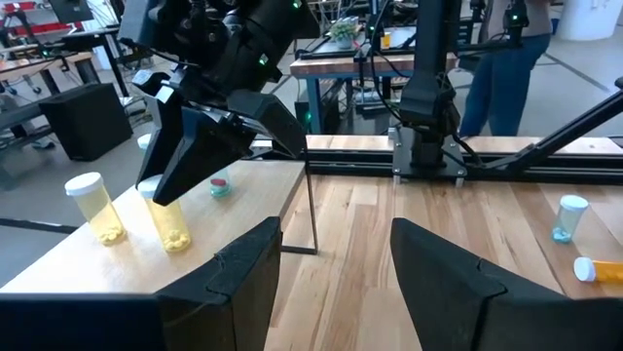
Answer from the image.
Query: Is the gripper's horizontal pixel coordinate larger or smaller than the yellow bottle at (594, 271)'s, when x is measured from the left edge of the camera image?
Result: Smaller
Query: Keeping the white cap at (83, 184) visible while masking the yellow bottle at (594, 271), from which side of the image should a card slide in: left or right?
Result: Right
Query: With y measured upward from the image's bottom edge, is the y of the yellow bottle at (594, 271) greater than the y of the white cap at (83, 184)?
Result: No
